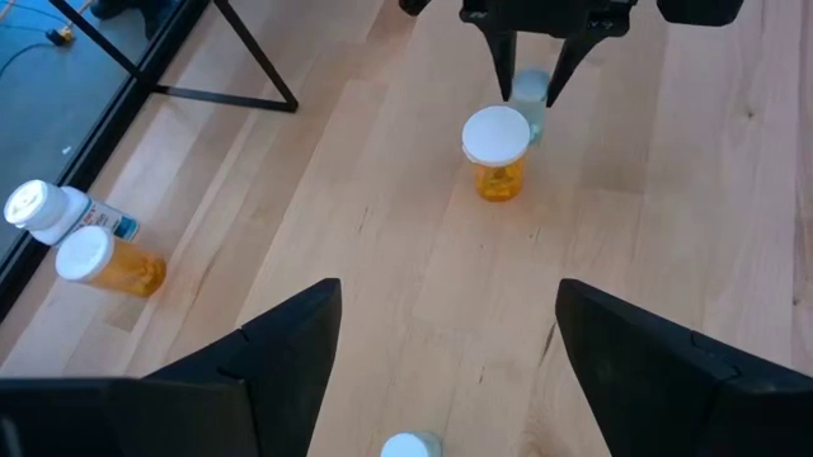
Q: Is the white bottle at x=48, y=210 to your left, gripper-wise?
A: yes
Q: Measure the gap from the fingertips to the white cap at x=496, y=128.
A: 0.198 m
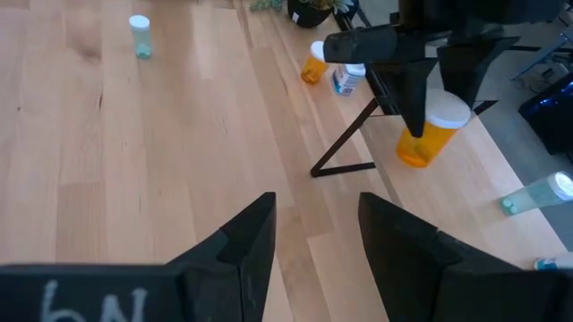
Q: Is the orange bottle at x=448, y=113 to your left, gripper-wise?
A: no
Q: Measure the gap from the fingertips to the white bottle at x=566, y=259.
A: 0.326 m
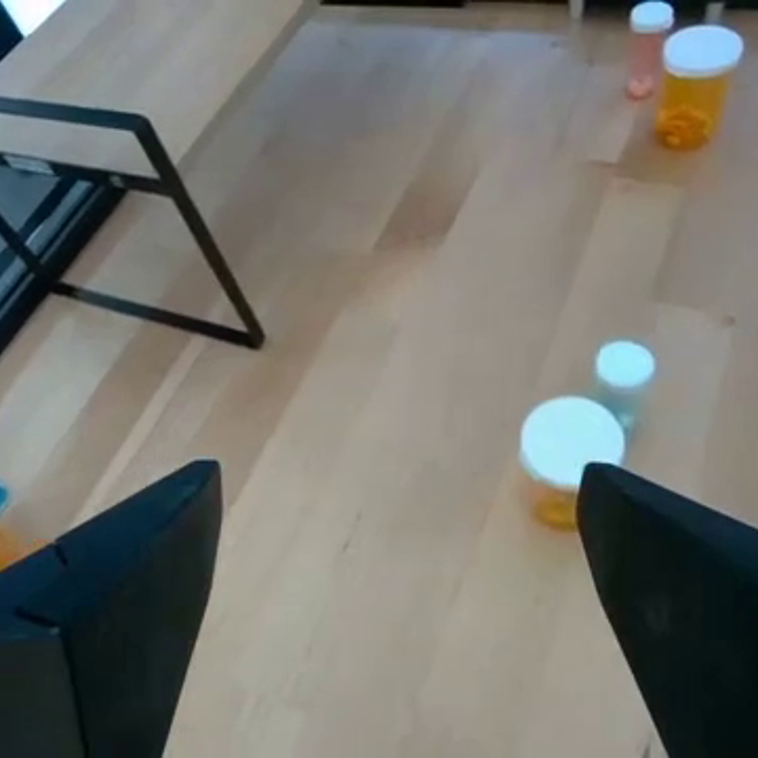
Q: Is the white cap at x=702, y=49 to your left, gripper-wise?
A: no
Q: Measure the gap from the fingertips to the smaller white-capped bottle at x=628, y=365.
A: 0.256 m
